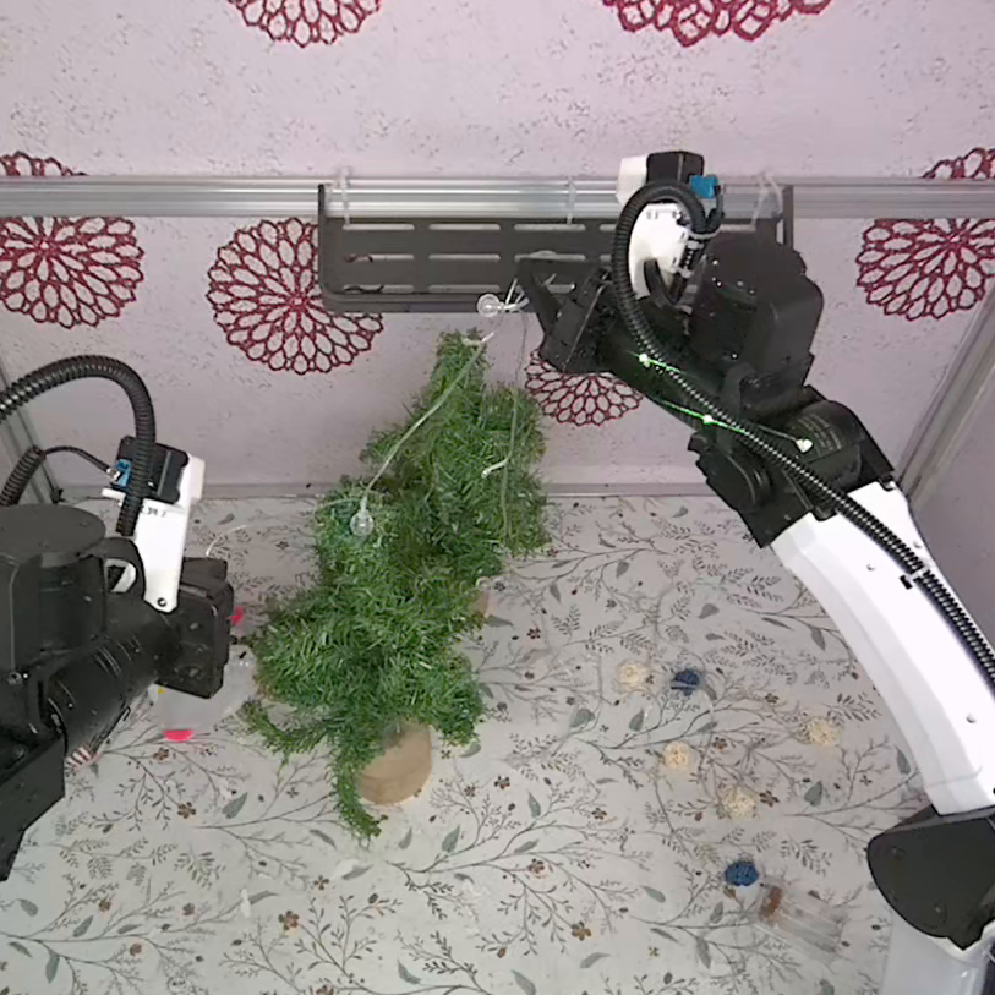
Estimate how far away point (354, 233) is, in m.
0.95
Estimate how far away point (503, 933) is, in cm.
86.4
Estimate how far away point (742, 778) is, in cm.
96.8
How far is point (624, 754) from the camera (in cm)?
99.0
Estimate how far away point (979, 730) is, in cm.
47.5
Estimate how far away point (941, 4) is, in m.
0.83
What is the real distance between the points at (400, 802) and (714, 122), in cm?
75.8
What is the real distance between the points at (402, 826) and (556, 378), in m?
0.59
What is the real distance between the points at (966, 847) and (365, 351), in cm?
85.0
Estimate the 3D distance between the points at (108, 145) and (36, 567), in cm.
68.8
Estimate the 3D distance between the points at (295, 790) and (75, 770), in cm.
23.4
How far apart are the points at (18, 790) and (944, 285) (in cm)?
109.7
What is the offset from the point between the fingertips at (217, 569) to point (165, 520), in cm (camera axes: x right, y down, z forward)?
-0.3, -2.7, -10.7
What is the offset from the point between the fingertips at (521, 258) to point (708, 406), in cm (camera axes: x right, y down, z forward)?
10.6, 12.8, -10.2
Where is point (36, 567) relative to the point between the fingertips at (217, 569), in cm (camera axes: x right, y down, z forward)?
-2.6, 0.1, -22.1
